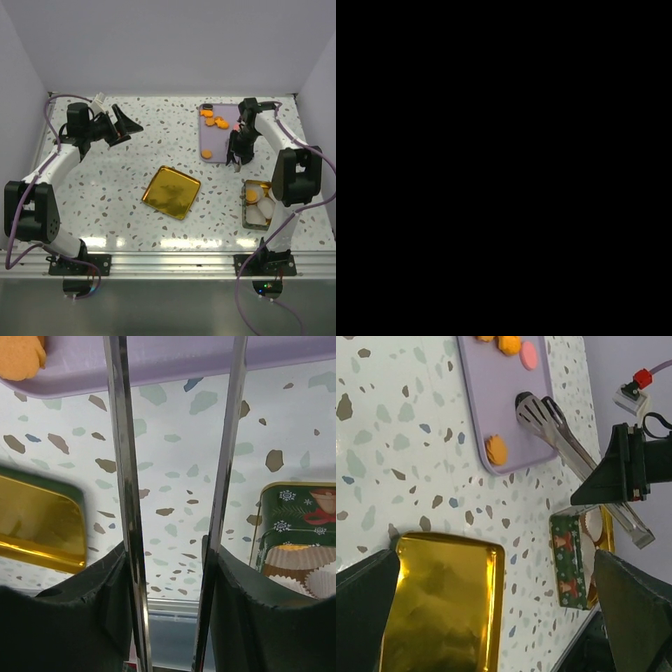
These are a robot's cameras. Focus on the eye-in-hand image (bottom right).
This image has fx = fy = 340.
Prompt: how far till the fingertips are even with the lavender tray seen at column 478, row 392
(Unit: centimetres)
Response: approximately 32.0cm

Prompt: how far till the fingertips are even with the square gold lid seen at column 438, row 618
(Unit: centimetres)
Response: approximately 7.0cm

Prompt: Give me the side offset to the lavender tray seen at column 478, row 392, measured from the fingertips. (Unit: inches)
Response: left 1.4in

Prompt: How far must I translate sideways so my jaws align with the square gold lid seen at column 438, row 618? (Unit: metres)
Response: left 0.074m

